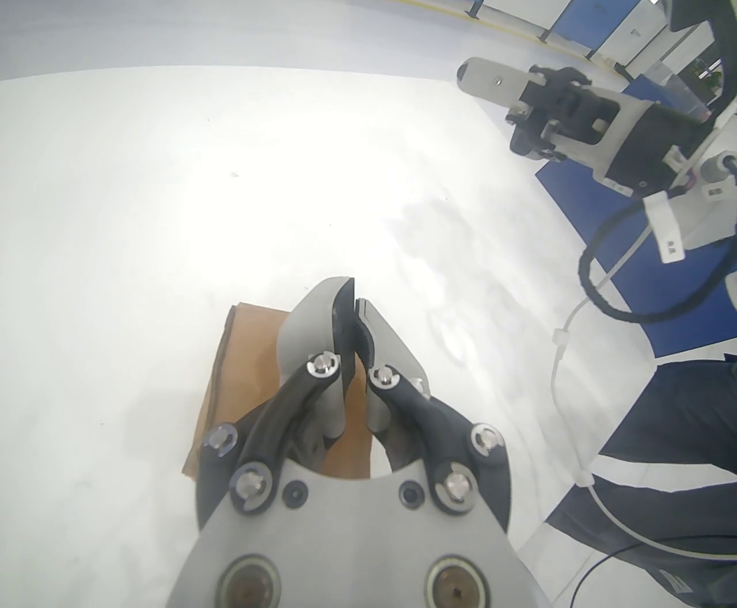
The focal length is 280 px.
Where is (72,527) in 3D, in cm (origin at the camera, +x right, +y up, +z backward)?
(-16.6, -13.0, -14.0)

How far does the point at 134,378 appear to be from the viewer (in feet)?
0.592

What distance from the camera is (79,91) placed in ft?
0.829

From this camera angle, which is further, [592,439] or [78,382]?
[592,439]

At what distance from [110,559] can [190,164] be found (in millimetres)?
307

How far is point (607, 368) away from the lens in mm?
337

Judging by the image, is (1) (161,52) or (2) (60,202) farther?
(1) (161,52)

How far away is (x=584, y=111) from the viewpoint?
0.518 feet

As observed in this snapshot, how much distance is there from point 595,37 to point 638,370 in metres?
5.782

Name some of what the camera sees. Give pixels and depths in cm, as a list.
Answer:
- white rounded-corner table (145, 201): 23.1 cm

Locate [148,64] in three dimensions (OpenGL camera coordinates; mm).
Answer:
(-994, 1129, -1191)

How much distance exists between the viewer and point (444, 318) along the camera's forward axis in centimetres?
28.4

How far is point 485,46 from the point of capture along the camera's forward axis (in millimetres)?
2631

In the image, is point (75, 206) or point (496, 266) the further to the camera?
point (496, 266)

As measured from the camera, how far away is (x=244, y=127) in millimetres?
301

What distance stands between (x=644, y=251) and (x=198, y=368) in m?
0.605

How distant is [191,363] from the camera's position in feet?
0.642

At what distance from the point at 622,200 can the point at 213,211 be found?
575 mm
